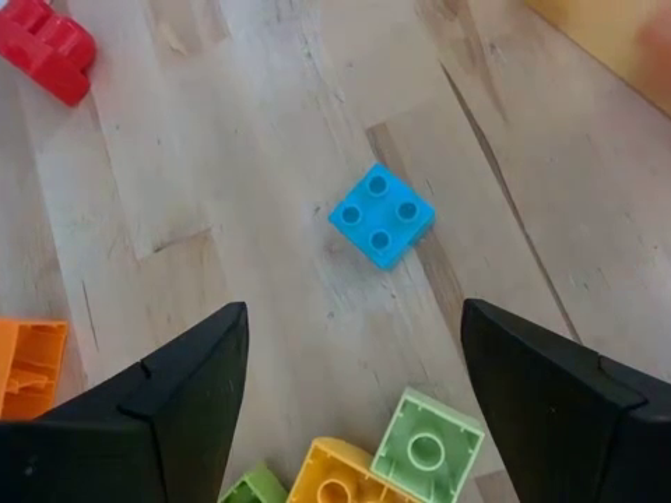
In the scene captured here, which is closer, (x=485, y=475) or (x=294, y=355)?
(x=485, y=475)

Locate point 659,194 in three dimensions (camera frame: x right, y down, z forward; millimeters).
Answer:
(128, -22, 183)

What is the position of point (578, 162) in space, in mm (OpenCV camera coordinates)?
(101, -37, 191)

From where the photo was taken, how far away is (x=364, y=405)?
0.197 m

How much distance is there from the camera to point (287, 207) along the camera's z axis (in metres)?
0.217

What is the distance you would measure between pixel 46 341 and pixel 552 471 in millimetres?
239

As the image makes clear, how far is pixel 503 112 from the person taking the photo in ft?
0.658

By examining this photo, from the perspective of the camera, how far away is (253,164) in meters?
0.224

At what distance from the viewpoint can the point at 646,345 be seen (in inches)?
6.95

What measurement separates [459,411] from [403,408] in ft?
0.101

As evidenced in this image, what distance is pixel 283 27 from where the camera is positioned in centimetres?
23.1

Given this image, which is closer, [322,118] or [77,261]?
[322,118]

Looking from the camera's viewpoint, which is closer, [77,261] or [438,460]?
[438,460]

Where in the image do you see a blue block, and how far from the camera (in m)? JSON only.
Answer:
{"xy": [382, 214], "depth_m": 0.185}

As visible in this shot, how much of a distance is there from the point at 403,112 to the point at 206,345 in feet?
0.535

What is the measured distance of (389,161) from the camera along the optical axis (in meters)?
0.209

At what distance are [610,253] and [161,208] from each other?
207mm

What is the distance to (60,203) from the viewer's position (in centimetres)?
24.8
